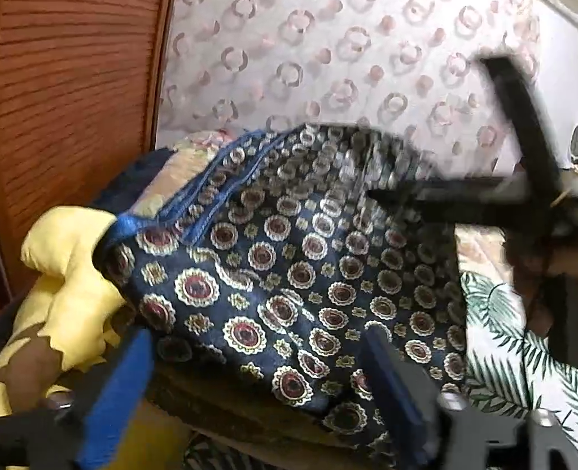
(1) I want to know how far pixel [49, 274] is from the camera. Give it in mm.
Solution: The depth is 301 mm.
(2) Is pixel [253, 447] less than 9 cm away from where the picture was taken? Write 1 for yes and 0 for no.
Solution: 0
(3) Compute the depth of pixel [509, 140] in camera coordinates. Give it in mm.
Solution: Around 1861 mm.
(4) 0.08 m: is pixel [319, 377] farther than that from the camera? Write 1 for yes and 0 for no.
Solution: 1
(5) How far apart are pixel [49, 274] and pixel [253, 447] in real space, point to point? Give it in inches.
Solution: Estimated: 11.2 in.
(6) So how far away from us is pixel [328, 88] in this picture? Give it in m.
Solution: The depth is 1.847 m.
